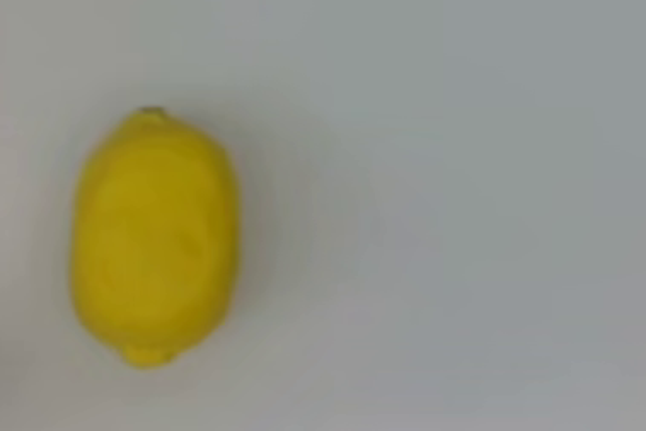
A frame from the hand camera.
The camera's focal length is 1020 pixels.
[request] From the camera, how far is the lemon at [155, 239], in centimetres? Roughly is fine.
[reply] 34 centimetres
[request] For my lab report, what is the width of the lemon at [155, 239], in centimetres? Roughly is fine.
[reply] 5 centimetres
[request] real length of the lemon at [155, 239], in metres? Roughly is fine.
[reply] 0.09 metres
